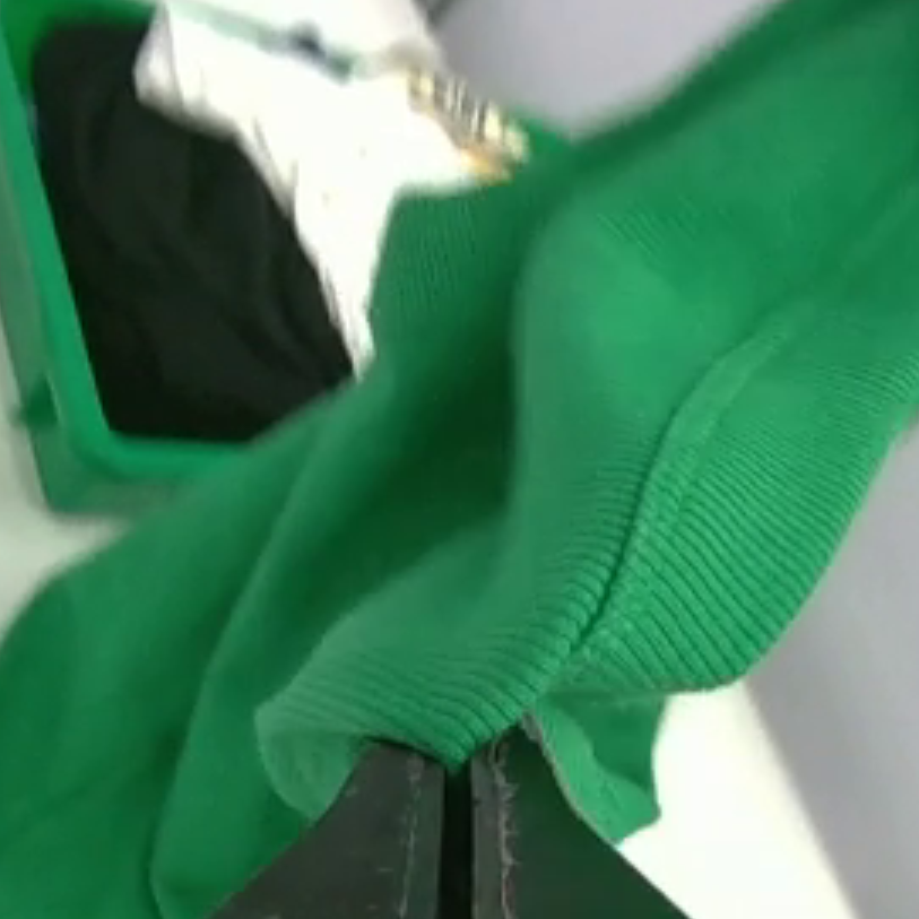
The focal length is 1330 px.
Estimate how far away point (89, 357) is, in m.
0.494
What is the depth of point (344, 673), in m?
0.142
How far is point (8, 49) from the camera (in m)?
0.510
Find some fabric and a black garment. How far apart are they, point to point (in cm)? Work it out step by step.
Fabric: at (662, 347), depth: about 16.0 cm
Black garment: at (198, 286), depth: about 48.5 cm
Difference across the image: about 14.1 cm
Depth difference = 48.5 - 16.0 = 32.5 cm
Distance = sqrt(difference across the image^2 + depth difference^2) = sqrt(14.1^2 + 32.5^2) = 35.4 cm
